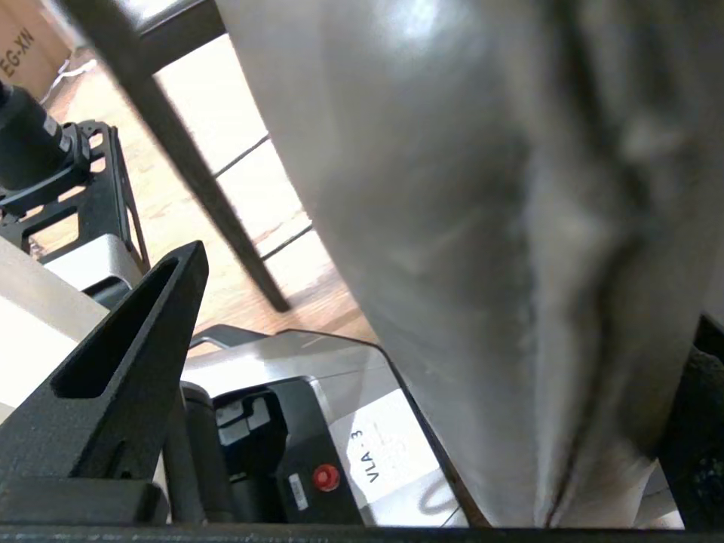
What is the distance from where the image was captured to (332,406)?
0.539m

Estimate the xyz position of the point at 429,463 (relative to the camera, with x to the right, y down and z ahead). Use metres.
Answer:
(0.067, 0.190, 0.481)

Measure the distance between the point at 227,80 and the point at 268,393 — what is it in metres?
1.269

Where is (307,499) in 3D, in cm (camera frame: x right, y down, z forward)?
(-5.6, 23.2, 49.3)

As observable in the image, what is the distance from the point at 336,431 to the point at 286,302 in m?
0.494

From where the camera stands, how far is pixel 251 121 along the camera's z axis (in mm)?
1370

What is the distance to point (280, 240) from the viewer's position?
3.576 feet

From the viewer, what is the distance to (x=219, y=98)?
1474mm

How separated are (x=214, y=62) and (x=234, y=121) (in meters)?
0.365

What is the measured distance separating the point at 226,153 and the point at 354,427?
998 mm

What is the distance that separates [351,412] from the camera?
0.530 m

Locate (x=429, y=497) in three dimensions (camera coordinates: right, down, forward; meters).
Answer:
(0.064, 0.216, 0.464)

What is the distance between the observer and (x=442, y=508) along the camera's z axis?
457 millimetres

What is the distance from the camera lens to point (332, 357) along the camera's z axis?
1.856ft

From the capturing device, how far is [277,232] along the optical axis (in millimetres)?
1103

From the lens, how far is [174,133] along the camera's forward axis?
2.039 feet
